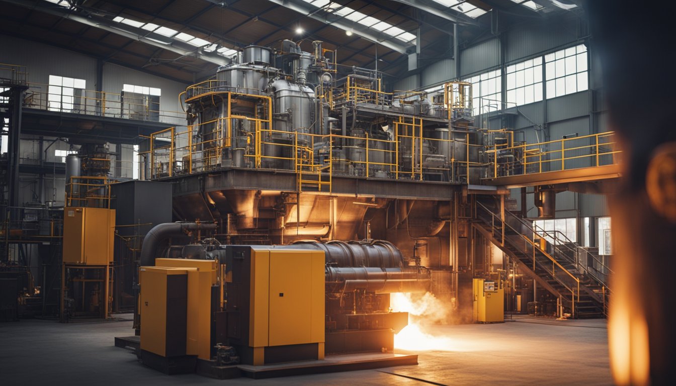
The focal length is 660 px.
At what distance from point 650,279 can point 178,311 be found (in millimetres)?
10115

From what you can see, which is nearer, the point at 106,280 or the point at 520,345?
the point at 520,345

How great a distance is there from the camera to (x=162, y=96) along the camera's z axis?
131 feet

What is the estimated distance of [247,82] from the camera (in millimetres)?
22000

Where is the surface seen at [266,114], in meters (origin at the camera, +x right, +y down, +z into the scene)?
(-2.29, -2.52, 21.31)

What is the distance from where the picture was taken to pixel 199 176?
19344 millimetres

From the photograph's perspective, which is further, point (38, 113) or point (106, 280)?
point (38, 113)

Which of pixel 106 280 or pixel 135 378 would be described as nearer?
pixel 135 378

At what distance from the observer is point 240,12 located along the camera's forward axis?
1294 inches

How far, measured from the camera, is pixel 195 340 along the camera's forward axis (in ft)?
37.3

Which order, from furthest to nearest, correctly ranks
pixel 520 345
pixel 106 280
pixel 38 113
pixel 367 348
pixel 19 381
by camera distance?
1. pixel 38 113
2. pixel 106 280
3. pixel 520 345
4. pixel 367 348
5. pixel 19 381

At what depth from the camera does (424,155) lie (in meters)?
22.8

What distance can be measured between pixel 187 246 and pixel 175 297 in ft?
12.3

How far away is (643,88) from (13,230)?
77.8ft

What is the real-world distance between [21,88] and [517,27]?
24.2 m

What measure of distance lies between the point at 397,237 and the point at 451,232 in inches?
71.3

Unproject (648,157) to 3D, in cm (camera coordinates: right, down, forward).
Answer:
(102, -12, 218)

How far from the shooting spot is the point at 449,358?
1322 centimetres

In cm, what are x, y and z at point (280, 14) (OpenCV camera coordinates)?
(-287, -897, 3334)

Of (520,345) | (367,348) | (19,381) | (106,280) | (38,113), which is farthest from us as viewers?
(38,113)

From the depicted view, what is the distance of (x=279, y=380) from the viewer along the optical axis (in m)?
10.6

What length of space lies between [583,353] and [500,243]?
25.3 feet

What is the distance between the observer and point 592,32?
7.88ft
